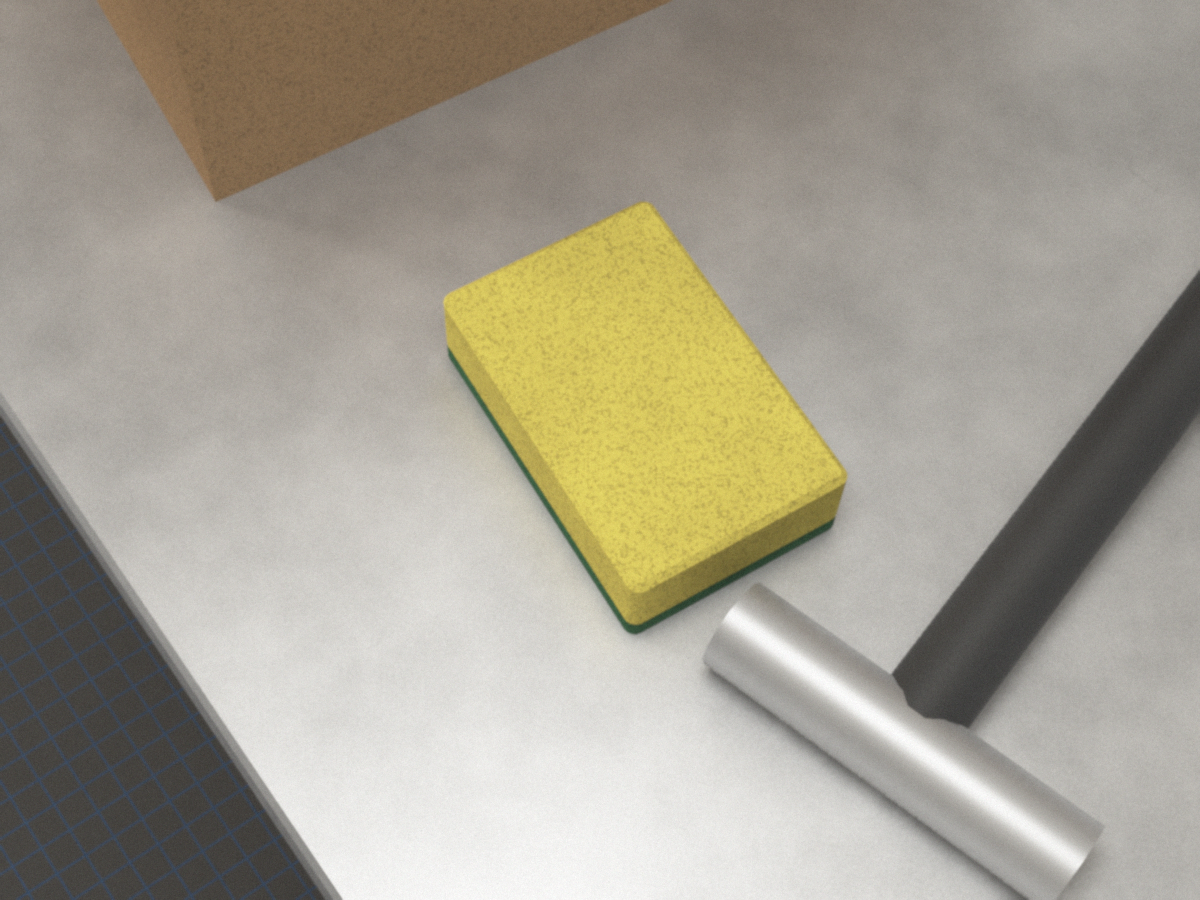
depth at the sponge at <642, 415> - 54.6 centimetres
lens-to-pixel <307, 717> distance - 53.7 centimetres
distance camera to pixel <1017, 883> - 50.5 centimetres
measured depth of pixel <189, 317> - 59.5 centimetres
depth to pixel <378, 22> - 58.6 centimetres
pixel <908, 651> depth from viewpoint - 53.5 centimetres
depth of pixel <84, 385> - 58.3 centimetres
